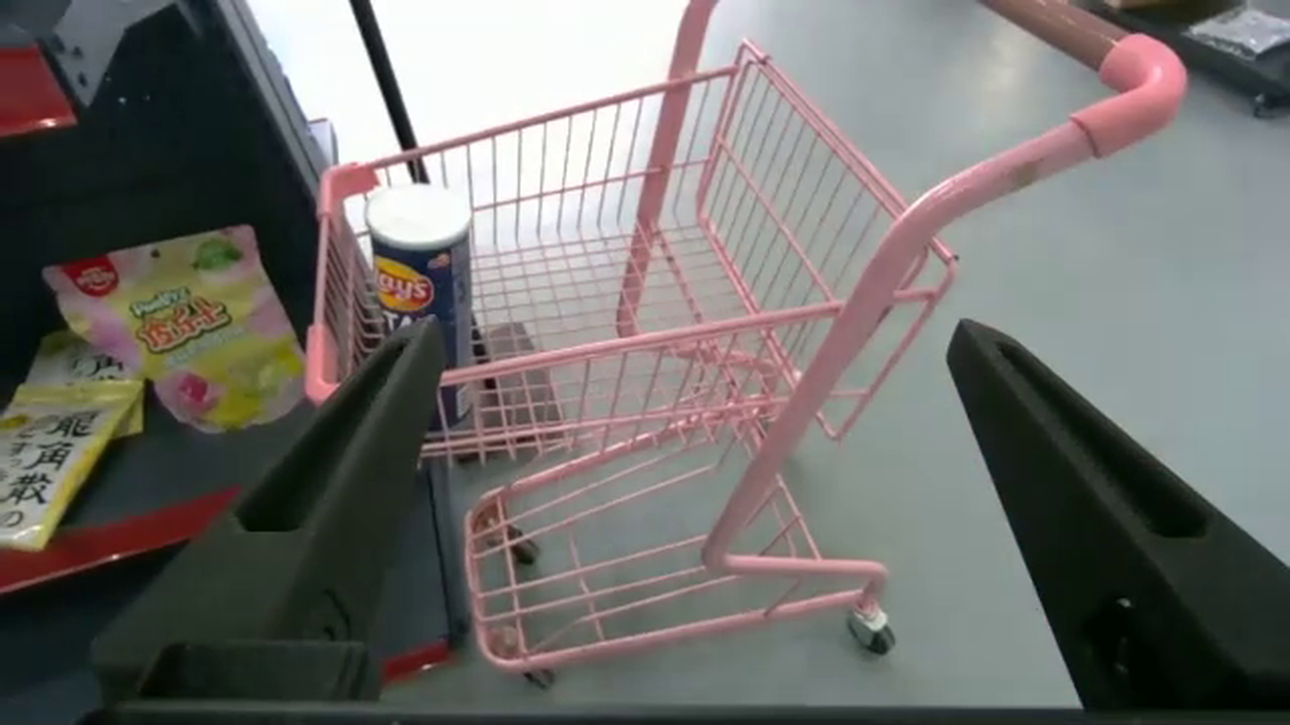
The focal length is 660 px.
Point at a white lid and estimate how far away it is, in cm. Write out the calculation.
Location: (418, 214)
Edge pixels: (365, 216), (470, 216)
Size in the image = 470 - 365 = 105 px
Physical size ≈ 6.7 cm
Distance from the camera = focal length * physical size / size in the image = 660 * 6.7 / 105 = 42.1 cm
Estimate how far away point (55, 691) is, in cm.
90.2
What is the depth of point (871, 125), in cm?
222.3
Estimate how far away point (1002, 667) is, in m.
1.068
